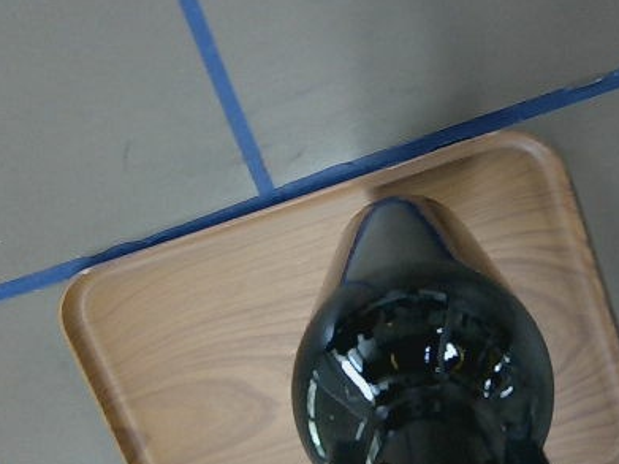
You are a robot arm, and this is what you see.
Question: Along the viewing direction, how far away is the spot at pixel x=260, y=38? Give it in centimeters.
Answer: Looks like 40.5 cm.

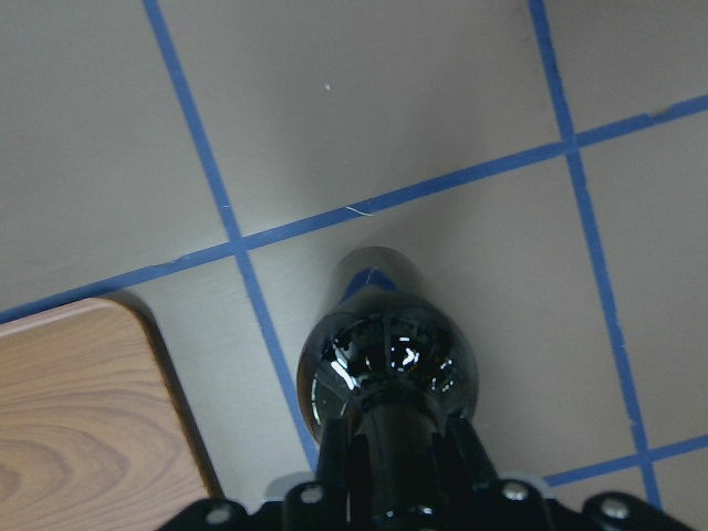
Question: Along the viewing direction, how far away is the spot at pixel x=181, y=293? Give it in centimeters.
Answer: Looks like 39.3 cm.

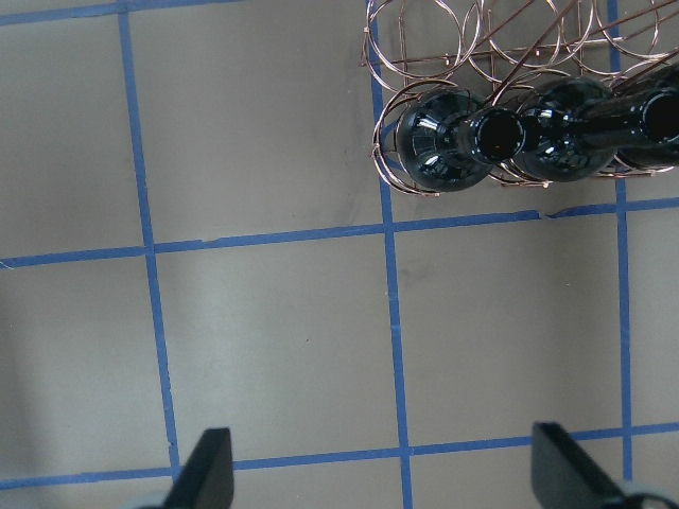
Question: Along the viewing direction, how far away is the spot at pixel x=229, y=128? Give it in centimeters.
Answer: Looks like 48.9 cm.

